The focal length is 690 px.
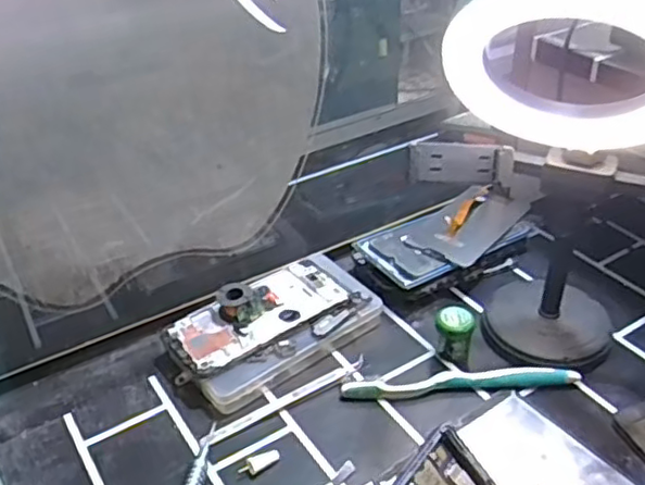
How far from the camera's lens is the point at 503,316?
23.40 inches

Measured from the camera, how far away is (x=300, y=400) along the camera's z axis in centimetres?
53.9

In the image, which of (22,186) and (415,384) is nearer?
(22,186)

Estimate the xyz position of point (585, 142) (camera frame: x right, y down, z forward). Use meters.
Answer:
(0.183, -0.069, 0.476)

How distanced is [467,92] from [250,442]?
0.29m

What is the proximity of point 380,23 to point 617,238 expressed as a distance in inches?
52.18

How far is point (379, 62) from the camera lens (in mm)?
1930

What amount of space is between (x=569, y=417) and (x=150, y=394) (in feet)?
1.09

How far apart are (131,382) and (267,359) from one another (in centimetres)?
11.7

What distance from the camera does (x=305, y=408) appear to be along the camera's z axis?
1.751ft

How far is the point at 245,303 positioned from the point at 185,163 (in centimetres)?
12.6

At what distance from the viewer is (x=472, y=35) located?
1.378 feet

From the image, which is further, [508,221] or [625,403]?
[508,221]

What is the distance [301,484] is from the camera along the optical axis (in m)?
0.48

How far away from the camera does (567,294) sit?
599 millimetres

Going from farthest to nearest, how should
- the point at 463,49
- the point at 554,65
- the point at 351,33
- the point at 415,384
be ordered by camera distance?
the point at 351,33 → the point at 554,65 → the point at 415,384 → the point at 463,49

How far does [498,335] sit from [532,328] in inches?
1.11

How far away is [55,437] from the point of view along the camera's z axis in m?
0.52

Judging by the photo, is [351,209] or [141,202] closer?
[141,202]

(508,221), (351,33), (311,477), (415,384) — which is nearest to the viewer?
(311,477)

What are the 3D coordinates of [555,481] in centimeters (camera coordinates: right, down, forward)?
(16.4, 16.8, 48.3)

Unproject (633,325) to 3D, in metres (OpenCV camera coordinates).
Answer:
(0.274, 0.073, 0.603)

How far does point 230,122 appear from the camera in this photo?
1.855 feet
